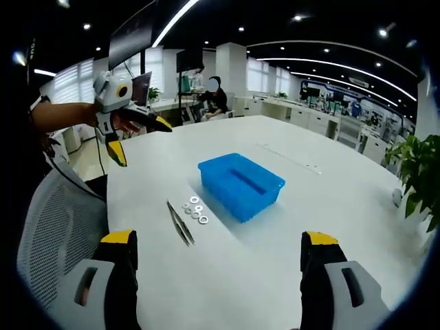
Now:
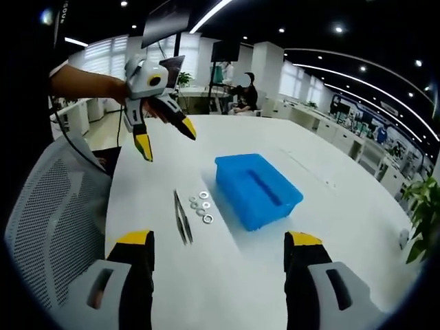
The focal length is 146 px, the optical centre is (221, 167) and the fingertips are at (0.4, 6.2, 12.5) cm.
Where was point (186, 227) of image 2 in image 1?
[185, 231]
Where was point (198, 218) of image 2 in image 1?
[194, 221]
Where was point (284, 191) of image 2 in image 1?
[268, 181]
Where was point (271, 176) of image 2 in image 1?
[252, 170]
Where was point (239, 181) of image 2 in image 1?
[224, 180]
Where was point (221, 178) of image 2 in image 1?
[206, 181]
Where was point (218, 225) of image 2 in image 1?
[214, 223]
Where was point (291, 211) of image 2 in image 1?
[277, 197]
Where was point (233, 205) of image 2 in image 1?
[223, 203]
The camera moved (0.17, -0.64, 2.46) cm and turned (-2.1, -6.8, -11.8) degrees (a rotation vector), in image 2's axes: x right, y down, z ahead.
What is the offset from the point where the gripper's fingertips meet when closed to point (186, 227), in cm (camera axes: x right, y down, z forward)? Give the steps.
In image 1: (185, 231)
Lens distortion: small
Without the rotation = (185, 231) rotated by (2.1, 6.8, 11.8) degrees = (192, 217)
Disparity in y = 217 − 227 = -10 px
Pixels from centre = 217 − 167 = 50 px
Depth = (focal length × move down − pixels from centre × move ahead) / disparity = (146 × (-0.64) − 50 × 2.46) / (-10) = (-93.44 − 123) / (-10) = -216.44 / (-10) = 21.6 cm
Right of the camera ≈ -5.7 cm
Down from the camera ≈ 9.6 cm
From the fingertips = (right, down, depth) − fingertips = (-5.7, 9.6, 21.6) − (0.4, 6.2, 12.5) = (-6.1, 3.4, 9.1) cm
Between the fingers? no
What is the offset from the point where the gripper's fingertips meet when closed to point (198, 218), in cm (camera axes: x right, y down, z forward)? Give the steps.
In image 1: (194, 221)
Lens distortion: small
Without the rotation = (194, 221) rotated by (2.1, 6.8, 11.8) degrees = (202, 209)
Disparity in y = 209 − 218 = -9 px, too small to triangulate
Depth by eye ≈ 23.9 cm
Right of the camera ≈ -4.0 cm
Down from the camera ≈ 8.9 cm
From the fingertips = (right, down, depth) − fingertips = (-4.0, 8.9, 23.9) − (0.4, 6.2, 12.5) = (-4.4, 2.7, 11.4) cm
Between the fingers? no
